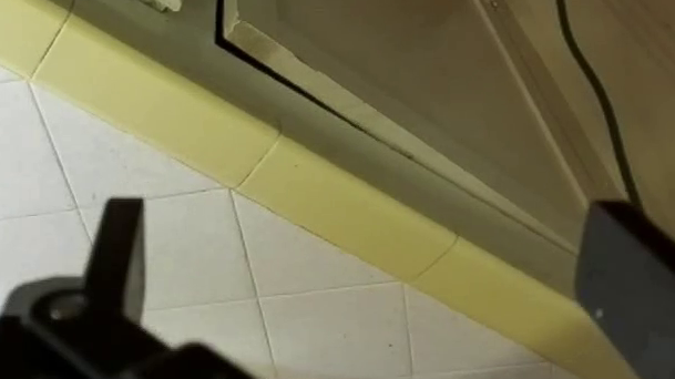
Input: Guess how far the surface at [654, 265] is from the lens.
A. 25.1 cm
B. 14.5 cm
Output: B
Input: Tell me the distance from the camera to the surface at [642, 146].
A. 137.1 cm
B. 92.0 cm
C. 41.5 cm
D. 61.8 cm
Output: B
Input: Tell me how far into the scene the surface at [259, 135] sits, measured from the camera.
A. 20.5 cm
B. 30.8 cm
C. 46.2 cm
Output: C
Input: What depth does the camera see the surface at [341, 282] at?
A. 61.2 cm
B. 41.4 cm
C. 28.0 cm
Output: A
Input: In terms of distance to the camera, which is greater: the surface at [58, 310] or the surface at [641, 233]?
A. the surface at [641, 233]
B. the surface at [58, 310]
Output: A
